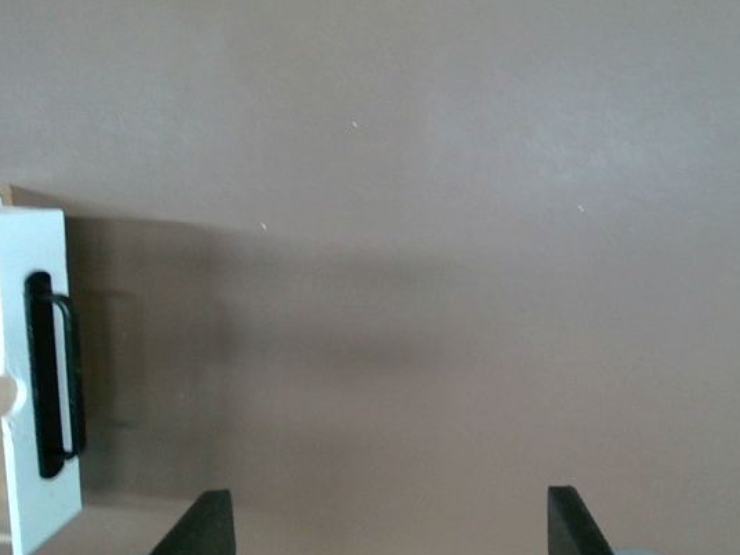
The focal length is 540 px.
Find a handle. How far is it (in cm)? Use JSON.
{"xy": [40, 298], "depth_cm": 48.4}
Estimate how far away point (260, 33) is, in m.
0.564
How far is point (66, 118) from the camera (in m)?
0.606
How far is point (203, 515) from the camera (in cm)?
13.2
